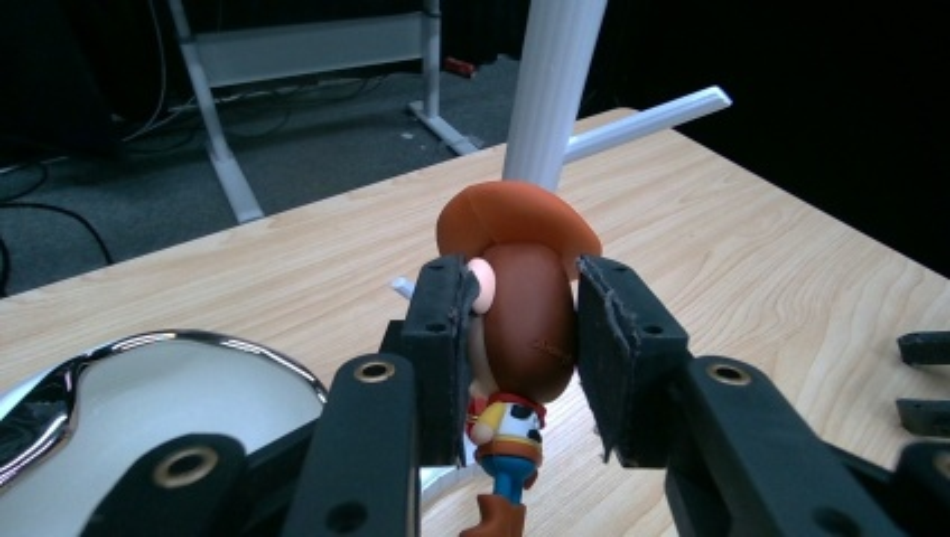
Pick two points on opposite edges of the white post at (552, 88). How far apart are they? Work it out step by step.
Real size ≈ 1.9 cm
Endpoints: (519, 80), (580, 95)
Size in the image = √((580 − 519)² + (95 − 80)²) = 63 px
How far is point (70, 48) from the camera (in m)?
1.110
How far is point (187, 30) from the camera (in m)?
1.306
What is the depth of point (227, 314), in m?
0.336
